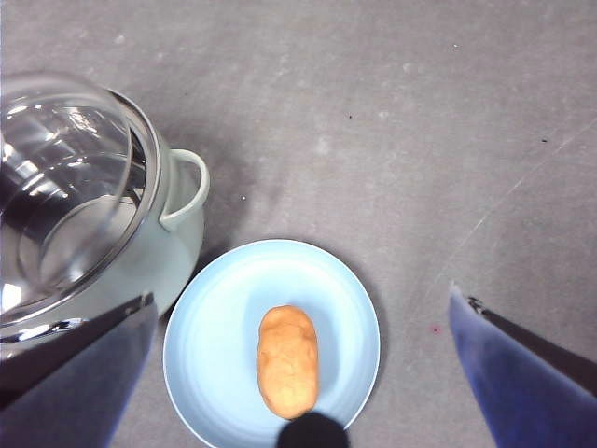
Q: Scanning the photo bottom row first and moving up, which gets encountered earlier, the potato seen at (286, 350) or the lid seen at (65, 167)?
a. the lid
b. the potato
A: b.
Q: A gripper sweeps horizontally across the image from the right edge to the left edge. Which does it pass first, the potato seen at (286, 350) or the lid seen at (65, 167)?
a. the lid
b. the potato
A: b.
Q: Would the lid seen at (65, 167) survive a crop that discards the left half of the image?
a. yes
b. no
A: b.
Q: Cropping in from just one edge, from which edge, bottom or top, would the potato seen at (286, 350) survive longer than the lid seen at (65, 167)?
a. bottom
b. top
A: b.
